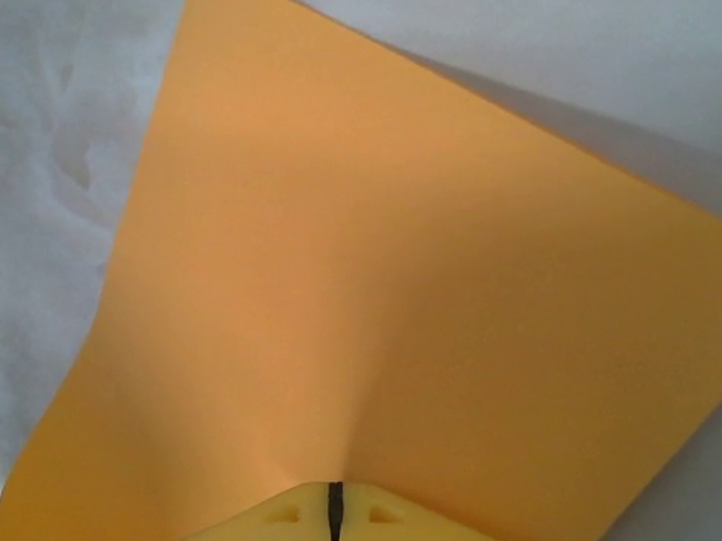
Okay, the paper @ <425, 300> versus the point at <3, 37>: which one's closer to the camera?
The paper @ <425, 300>
Does the point at <295, 346> sit beyond the 20 centimetres mark from the camera?
No
Can you tell how far the point at <225, 390> is from the camera? Round it.
11 centimetres
